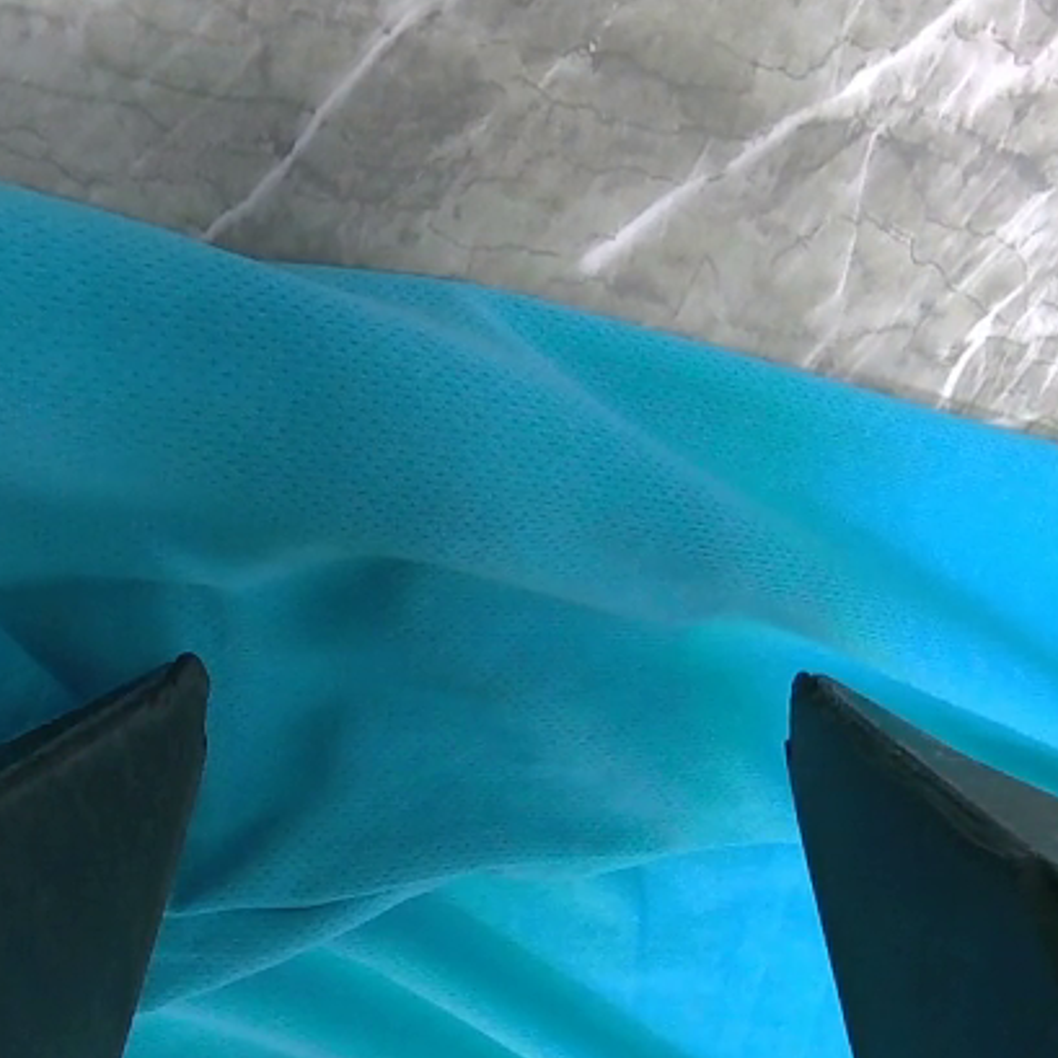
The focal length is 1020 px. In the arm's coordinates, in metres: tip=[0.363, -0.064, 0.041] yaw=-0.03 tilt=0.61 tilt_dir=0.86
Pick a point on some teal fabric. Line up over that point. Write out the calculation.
Teal fabric: at (505, 562)
Spot straight below the gripper: (440, 619)
Gap right in the image ≈ 0.009 m
Gap up in the image ≈ 0.013 m
Image right, in the arm's axes = (cos(yaw), sin(yaw)) = (cos(-0.03), sin(-0.03)) = (1.000, -0.030)
Image up, in the arm's axes = (-sin(yaw), cos(yaw)) = (0.030, 1.000)
Move = gap right · image right + gap up · image up = 0.009 · (1.000, -0.030) + 0.013 · (0.030, 1.000) = (0.009, 0.013) m
Goal = tip + move = (0.363, -0.064) + (0.009, 0.013) = (0.372, -0.051) m
Distance to move = √(0.009² + 0.013²) = 0.016 m
Lined up already (within 0.02 m)? 0.016 < 0.02, so yes
